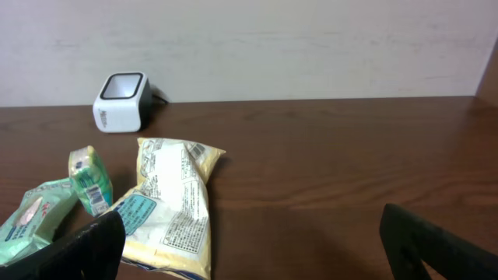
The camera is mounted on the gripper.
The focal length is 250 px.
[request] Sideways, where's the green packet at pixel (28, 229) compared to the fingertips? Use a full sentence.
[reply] The lateral move that lines the hand up with the green packet at pixel (28, 229) is 9.1 inches left.
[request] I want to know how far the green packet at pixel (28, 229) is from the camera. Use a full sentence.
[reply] The camera is separated from the green packet at pixel (28, 229) by 10.4 inches.
